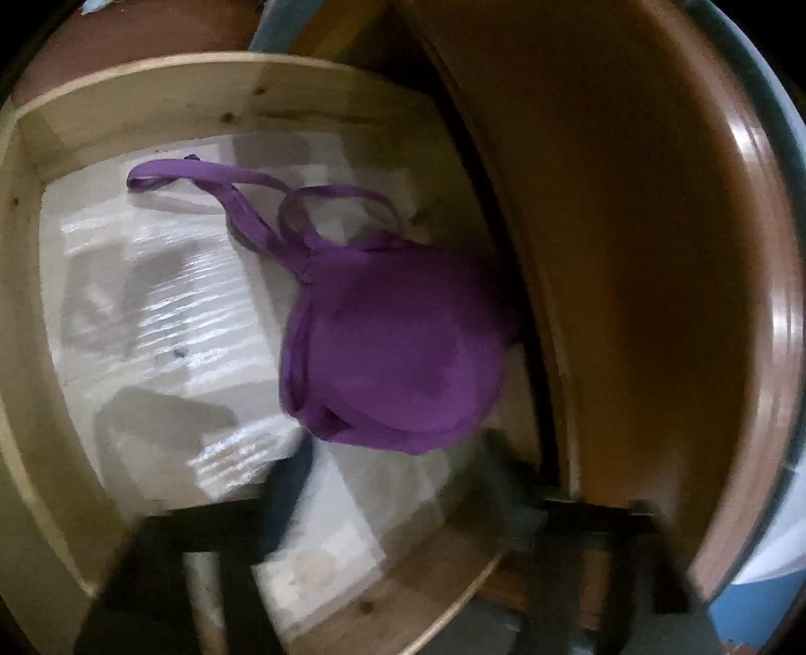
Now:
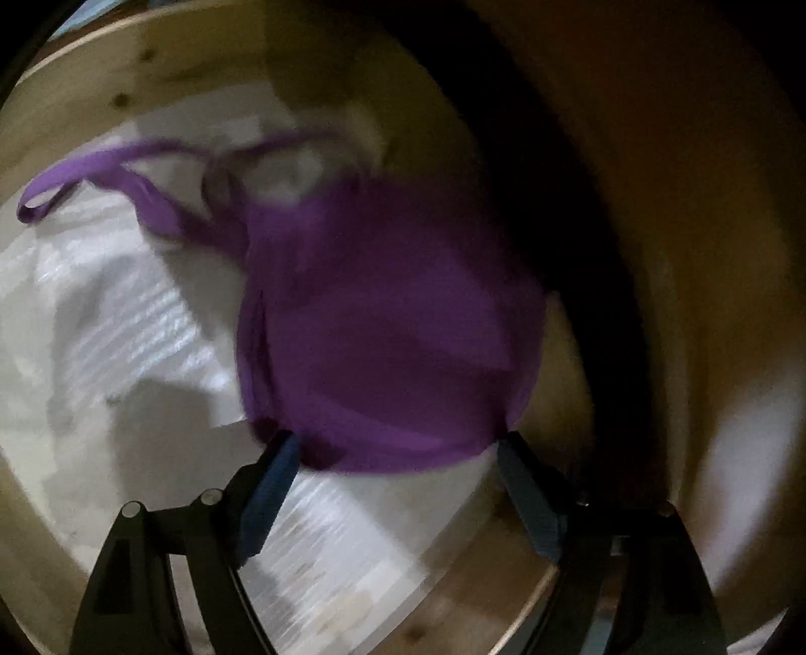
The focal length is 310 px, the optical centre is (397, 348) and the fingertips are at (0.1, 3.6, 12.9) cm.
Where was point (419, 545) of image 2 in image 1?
[382, 528]
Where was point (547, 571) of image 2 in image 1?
[487, 567]
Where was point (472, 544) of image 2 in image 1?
[424, 539]
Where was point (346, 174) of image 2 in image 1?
[385, 228]
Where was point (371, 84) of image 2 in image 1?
[417, 160]
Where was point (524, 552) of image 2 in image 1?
[469, 550]
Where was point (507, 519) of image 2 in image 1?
[457, 523]
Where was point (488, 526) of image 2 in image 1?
[440, 527]
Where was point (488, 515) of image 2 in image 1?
[442, 517]
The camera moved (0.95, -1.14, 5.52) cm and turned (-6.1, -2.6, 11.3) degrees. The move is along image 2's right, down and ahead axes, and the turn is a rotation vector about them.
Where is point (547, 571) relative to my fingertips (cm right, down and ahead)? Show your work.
In image 1: (487, 567)
Lens distortion: too large to triangulate
Depth: about 13.9 cm
Right of the camera: about 9.4 cm
Down from the camera: about 14.0 cm
From the fingertips = (right, down, depth) - fingertips = (9.4, 14.0, 13.9) - (0.1, 3.6, 12.9) = (9.3, 10.4, 1.0) cm
Is that point where the fingertips would close? no
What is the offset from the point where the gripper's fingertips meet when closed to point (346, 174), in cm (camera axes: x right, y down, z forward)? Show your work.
In image 1: (385, 228)
Lens distortion: too large to triangulate
Depth: about 15.3 cm
Right of the camera: about -2.9 cm
Down from the camera: about -9.8 cm
From the fingertips = (right, down, depth) - fingertips = (-2.9, -9.8, 15.3) - (0.1, 3.6, 12.9) = (-3.0, -13.4, 2.4) cm
Is that point where the fingertips would close? no
